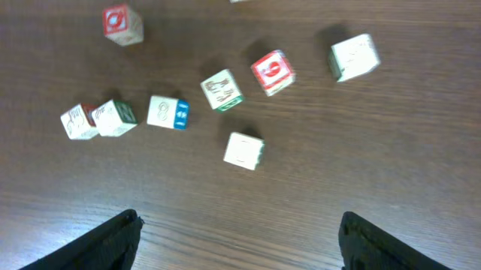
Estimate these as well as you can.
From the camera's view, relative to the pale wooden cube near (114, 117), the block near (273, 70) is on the right.
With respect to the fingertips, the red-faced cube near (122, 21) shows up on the left side of the frame.
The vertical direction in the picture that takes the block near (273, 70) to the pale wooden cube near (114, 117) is down.
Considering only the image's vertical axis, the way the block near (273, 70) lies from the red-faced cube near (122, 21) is down.
